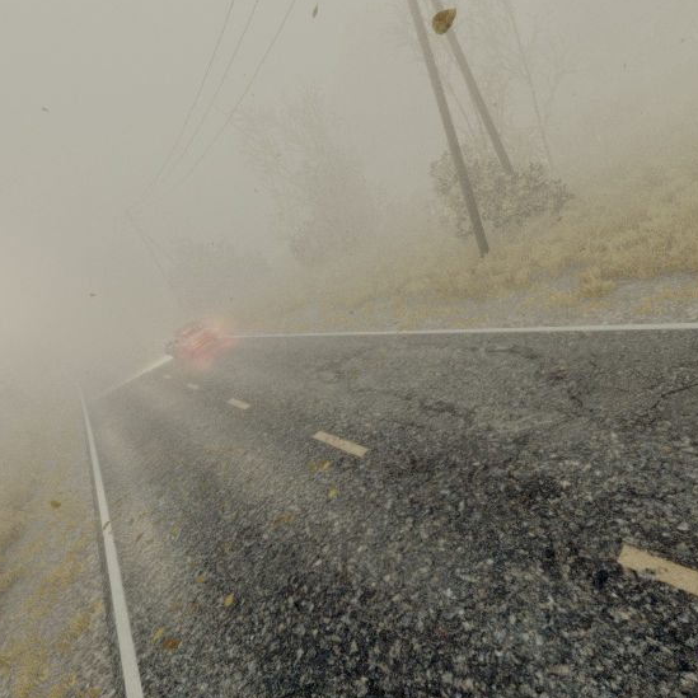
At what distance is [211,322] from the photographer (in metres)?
30.3

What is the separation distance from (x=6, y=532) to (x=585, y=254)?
610 inches

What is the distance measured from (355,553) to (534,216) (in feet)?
39.7

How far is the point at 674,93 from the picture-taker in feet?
70.5

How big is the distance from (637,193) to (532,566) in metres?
11.6

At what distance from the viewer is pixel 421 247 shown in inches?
723

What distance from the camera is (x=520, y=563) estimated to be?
3489 mm

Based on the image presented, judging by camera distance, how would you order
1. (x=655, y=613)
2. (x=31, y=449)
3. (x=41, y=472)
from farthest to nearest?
(x=31, y=449), (x=41, y=472), (x=655, y=613)

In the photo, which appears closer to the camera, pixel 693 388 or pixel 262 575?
pixel 693 388

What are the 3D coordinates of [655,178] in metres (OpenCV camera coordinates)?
(8.44, -4.70, 10.70)

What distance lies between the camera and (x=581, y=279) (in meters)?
7.72

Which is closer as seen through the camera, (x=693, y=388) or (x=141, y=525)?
(x=693, y=388)

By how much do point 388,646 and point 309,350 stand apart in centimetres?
925

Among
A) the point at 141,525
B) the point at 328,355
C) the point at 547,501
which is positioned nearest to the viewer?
the point at 547,501

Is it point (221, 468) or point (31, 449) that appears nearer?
point (221, 468)

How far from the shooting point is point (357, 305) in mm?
15138

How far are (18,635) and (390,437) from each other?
22.5 ft

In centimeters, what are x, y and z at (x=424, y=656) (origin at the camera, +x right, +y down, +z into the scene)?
(60, 243, 327)

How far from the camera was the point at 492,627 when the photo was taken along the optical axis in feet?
10.4

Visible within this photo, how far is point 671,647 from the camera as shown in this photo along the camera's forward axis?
8.35 ft

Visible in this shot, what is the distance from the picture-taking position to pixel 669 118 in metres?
15.7

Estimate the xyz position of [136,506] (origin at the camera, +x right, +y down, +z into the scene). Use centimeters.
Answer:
(-429, 318, 856)
